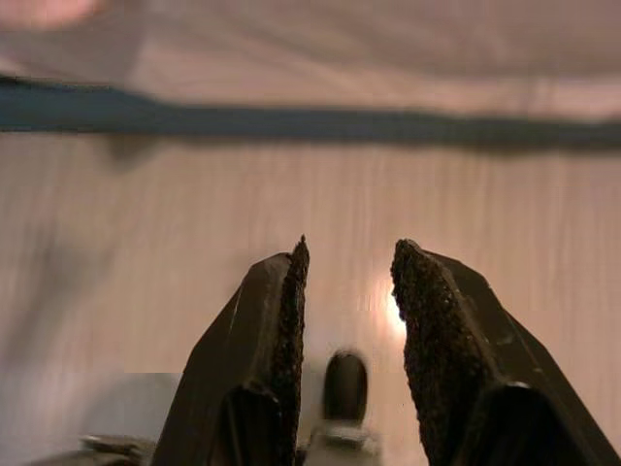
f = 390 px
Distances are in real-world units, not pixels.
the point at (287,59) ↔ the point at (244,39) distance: 5 cm.
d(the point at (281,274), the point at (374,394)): 61 cm.
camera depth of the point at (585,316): 60 cm.
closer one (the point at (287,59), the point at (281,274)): The point at (281,274).
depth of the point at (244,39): 40 cm.
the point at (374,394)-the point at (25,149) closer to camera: The point at (374,394).
